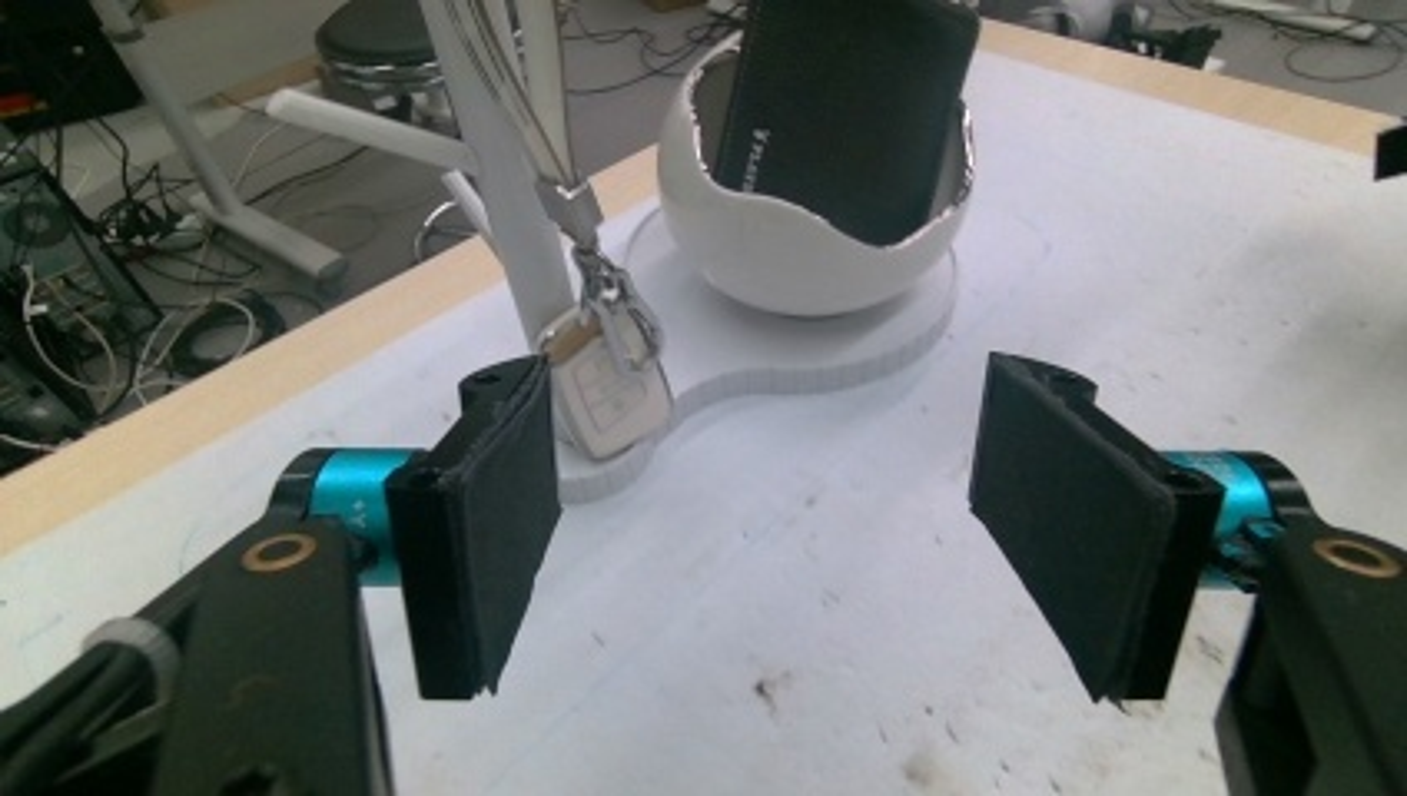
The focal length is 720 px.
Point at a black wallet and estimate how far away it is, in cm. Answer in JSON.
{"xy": [851, 67], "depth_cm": 28.1}
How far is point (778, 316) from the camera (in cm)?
33.5
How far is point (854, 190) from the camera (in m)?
0.294
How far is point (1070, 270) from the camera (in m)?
0.372
